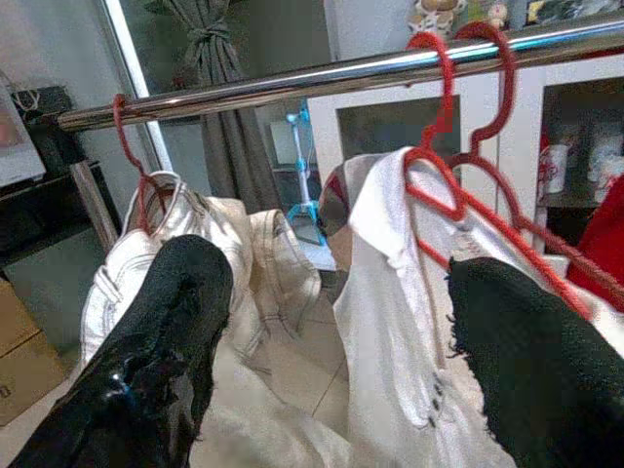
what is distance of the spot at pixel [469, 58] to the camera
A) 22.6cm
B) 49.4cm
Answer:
A) 22.6cm
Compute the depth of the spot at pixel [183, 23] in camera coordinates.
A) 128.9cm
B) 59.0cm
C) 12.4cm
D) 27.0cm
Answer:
A) 128.9cm
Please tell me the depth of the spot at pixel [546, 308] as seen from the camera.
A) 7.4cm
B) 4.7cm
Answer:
A) 7.4cm
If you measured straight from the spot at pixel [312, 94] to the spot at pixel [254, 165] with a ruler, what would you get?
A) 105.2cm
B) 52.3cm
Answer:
A) 105.2cm
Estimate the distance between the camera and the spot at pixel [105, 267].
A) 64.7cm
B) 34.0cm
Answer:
B) 34.0cm
